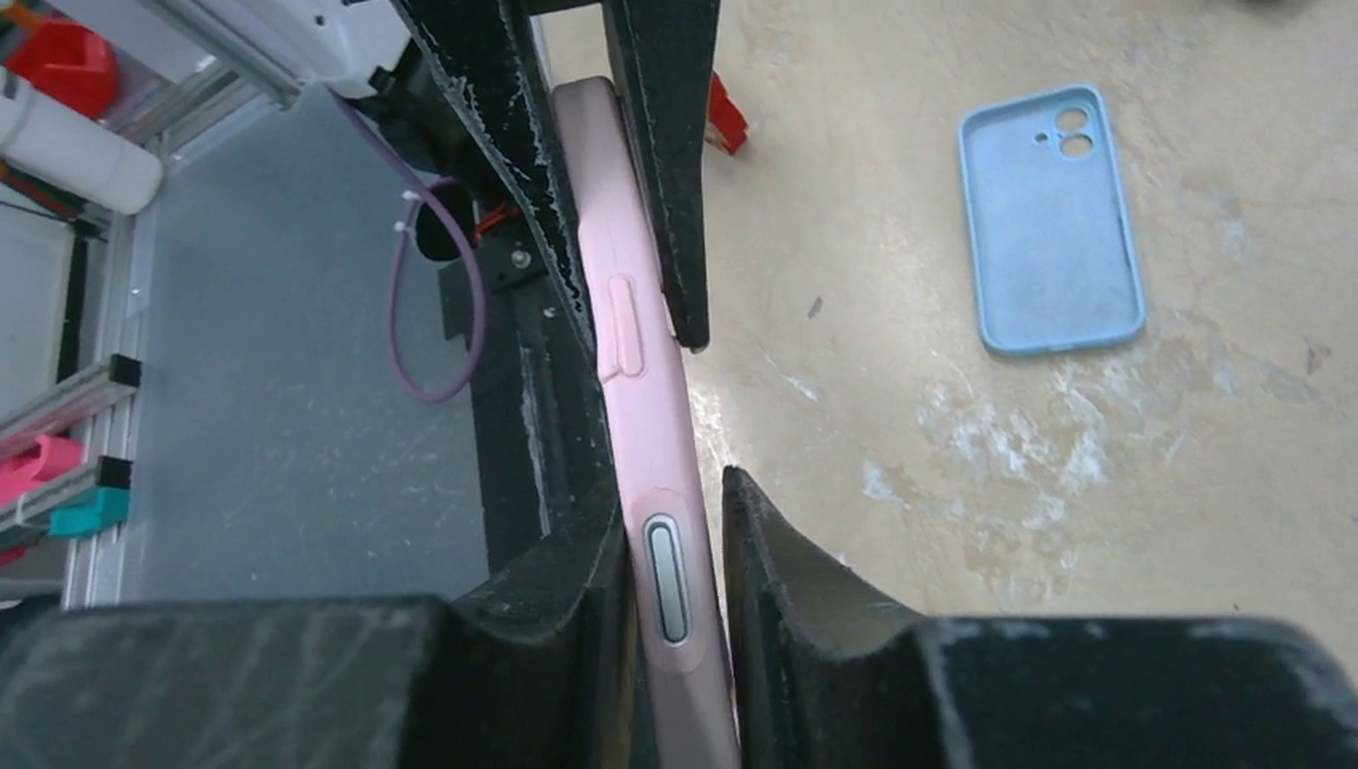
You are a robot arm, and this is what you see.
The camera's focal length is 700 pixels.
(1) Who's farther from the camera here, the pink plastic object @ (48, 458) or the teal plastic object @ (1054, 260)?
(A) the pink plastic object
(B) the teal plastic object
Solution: A
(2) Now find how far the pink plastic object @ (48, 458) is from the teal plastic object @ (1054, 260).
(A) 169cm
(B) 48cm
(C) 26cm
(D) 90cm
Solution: D
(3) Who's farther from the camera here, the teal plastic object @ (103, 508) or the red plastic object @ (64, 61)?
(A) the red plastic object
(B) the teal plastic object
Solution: A
